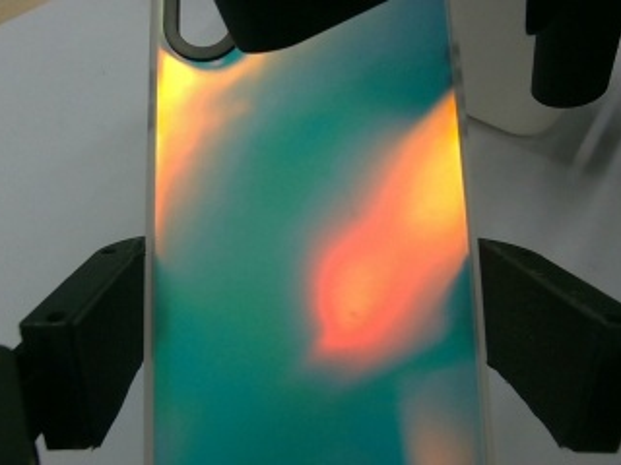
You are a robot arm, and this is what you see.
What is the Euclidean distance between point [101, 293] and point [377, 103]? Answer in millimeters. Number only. 62
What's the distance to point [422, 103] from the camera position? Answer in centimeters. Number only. 8.6
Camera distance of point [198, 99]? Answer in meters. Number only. 0.082
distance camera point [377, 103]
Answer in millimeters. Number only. 85
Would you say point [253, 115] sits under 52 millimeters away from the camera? no
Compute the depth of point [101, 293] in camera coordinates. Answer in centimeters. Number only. 6.8
